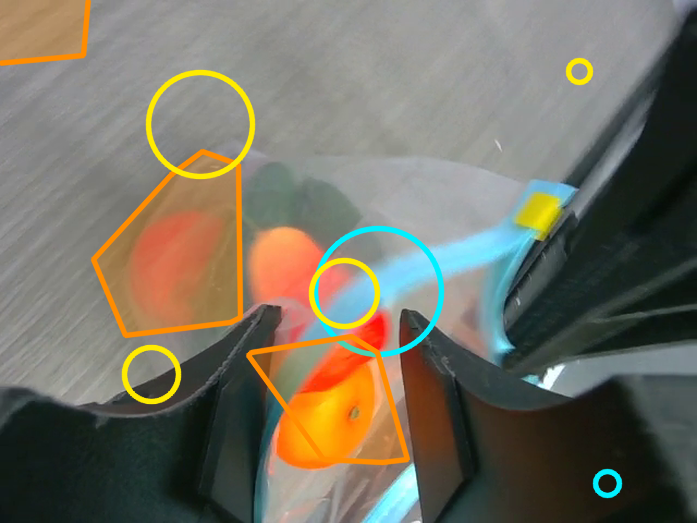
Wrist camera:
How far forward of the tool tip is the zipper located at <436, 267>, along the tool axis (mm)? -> 9 mm
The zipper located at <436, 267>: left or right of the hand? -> Right
